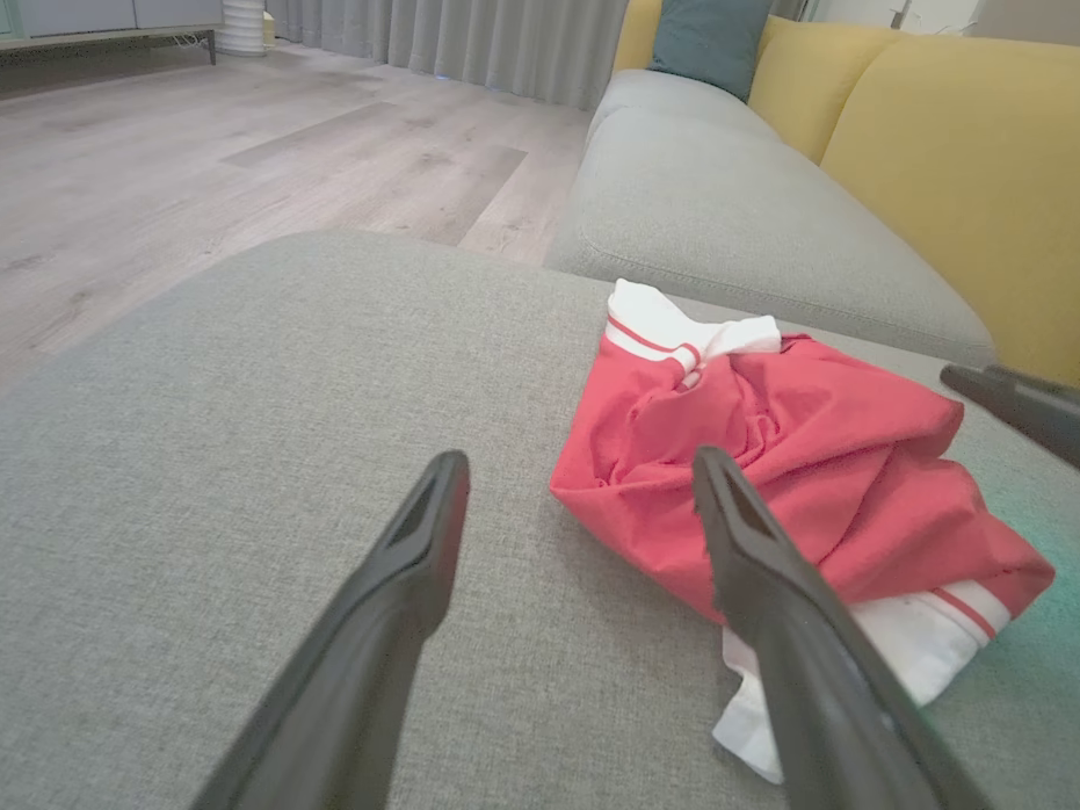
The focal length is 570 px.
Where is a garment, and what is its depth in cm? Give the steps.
Location: (833, 431)
Endpoints: (583, 397), (1032, 599)
Size in pixels = √((1032 − 583)² + (599 − 397)²) = 492 px
Physical size ≈ 19.6 cm
Depth = focal length × physical size ÷ size in pixels = 570 × 19.6 ÷ 492 = 22.7 cm
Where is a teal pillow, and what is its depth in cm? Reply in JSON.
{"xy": [714, 13], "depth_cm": 231.9}
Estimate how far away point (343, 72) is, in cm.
284.6
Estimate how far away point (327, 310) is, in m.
0.346
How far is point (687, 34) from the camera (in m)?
2.338
